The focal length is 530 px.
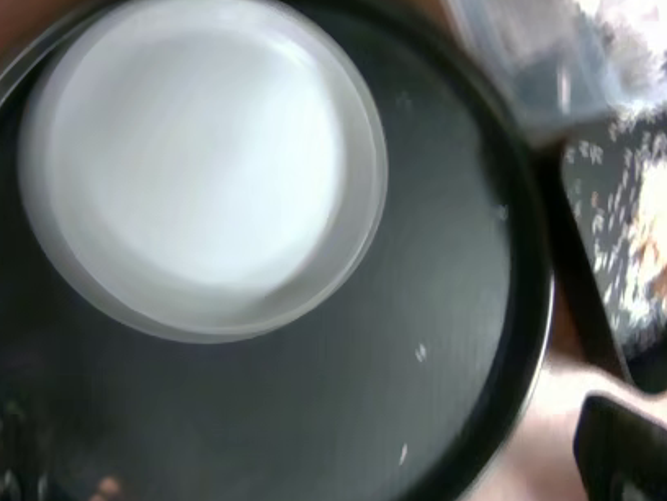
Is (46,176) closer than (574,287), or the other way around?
(46,176)

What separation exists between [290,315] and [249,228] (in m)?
0.06

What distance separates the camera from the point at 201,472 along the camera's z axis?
0.30 metres

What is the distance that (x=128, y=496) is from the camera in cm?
29.0

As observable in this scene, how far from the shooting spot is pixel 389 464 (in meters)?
0.34

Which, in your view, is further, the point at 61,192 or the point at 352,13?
the point at 352,13

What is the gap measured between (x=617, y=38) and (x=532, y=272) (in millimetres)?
166

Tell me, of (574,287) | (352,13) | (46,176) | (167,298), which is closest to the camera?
(46,176)

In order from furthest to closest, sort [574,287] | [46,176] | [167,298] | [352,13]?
[574,287]
[352,13]
[167,298]
[46,176]

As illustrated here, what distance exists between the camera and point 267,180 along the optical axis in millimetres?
310

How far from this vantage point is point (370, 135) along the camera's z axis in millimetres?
327

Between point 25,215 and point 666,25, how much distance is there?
1.414 ft

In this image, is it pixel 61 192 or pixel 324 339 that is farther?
pixel 324 339

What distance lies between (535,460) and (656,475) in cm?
33.8

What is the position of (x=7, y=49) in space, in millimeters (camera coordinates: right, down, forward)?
(-172, -105, 269)

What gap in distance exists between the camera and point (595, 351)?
0.37m

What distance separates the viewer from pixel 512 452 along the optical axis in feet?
1.22

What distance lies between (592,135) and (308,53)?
21.7 cm

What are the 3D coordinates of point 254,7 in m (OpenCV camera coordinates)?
(-0.045, -0.137, 0.295)

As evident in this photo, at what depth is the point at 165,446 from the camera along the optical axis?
29.6 centimetres

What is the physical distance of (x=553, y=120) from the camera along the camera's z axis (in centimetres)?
32.8

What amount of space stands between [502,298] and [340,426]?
13.8 cm

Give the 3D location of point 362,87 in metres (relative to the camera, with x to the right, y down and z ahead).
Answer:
(0.017, -0.101, 0.327)
